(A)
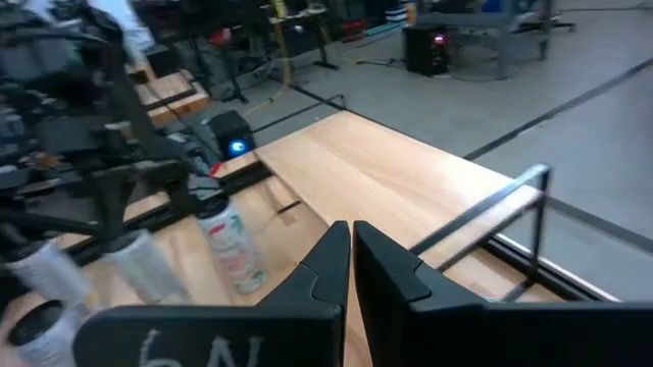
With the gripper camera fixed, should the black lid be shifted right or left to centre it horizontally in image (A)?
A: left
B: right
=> B
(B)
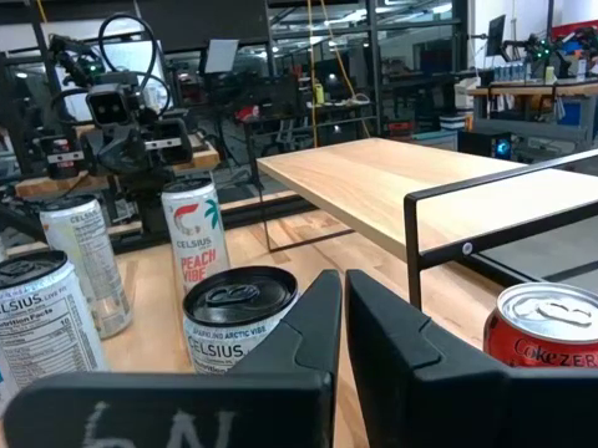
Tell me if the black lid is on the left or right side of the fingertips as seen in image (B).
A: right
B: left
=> B
